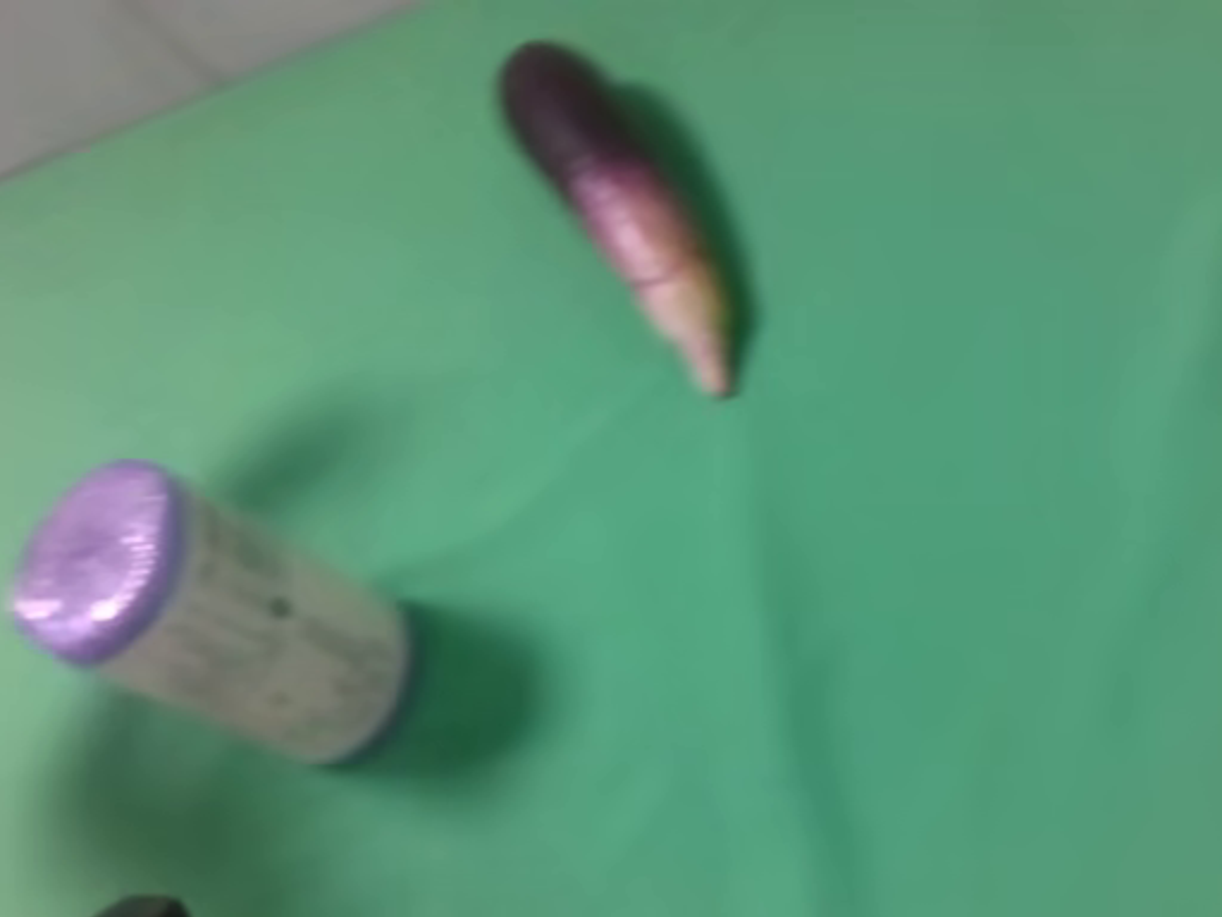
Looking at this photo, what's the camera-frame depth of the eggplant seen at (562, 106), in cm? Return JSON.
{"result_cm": 48.4}

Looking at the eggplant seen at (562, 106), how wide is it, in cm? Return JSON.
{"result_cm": 3.2}

